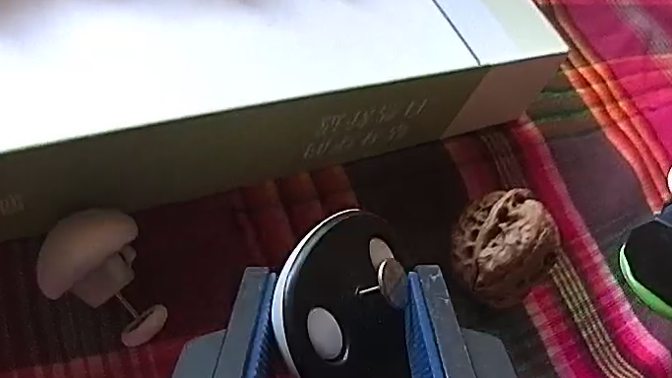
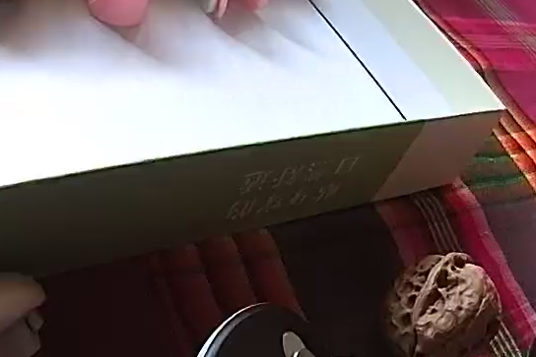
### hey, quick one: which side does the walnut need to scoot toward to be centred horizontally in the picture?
left

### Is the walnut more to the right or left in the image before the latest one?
right

